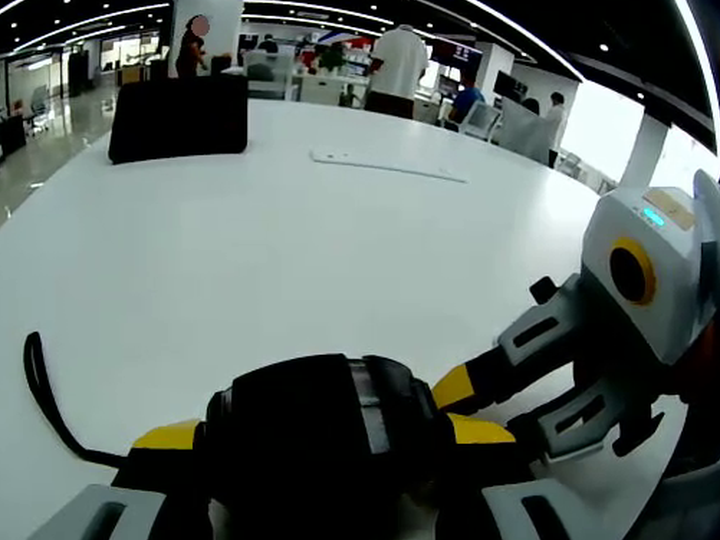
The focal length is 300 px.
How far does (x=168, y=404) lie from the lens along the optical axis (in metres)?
0.129

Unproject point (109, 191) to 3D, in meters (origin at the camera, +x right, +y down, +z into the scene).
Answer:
(-0.291, -0.093, 0.261)

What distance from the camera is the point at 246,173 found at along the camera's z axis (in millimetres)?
339

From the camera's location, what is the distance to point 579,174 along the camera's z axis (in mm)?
4330

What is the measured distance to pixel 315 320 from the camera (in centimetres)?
19.8

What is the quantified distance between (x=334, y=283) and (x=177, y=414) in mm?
143

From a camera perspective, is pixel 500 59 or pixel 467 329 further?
pixel 500 59

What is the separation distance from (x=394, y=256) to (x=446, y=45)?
4.707 meters

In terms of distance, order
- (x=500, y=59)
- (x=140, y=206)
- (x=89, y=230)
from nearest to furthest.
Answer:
1. (x=89, y=230)
2. (x=140, y=206)
3. (x=500, y=59)

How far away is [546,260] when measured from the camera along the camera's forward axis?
33.6 cm

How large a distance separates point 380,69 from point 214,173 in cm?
269.8

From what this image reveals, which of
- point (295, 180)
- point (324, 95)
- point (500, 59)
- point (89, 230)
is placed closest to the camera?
point (89, 230)

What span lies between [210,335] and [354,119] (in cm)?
64.4

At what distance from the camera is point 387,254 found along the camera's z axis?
0.269m

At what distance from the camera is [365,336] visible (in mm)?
196

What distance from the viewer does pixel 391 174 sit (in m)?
0.421

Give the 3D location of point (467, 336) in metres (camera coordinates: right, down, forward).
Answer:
(0.081, 0.049, 0.214)

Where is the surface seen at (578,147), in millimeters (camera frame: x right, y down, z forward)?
(4320, -2371, 4483)

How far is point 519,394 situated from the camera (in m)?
0.181

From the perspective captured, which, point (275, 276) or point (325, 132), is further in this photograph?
point (325, 132)

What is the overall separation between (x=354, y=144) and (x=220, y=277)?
378 millimetres

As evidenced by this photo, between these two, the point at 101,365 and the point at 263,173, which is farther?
the point at 263,173

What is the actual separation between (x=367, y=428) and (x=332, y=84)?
3.363 m
